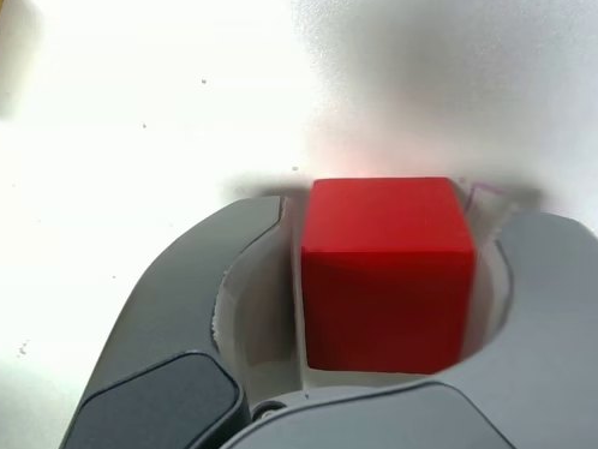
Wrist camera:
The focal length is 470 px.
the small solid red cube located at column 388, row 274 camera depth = 4.1 in
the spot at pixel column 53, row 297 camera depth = 7.0 in
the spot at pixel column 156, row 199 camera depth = 5.9 in
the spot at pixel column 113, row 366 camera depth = 2.8 in
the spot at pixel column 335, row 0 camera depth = 4.5 in
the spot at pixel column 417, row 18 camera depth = 4.5 in
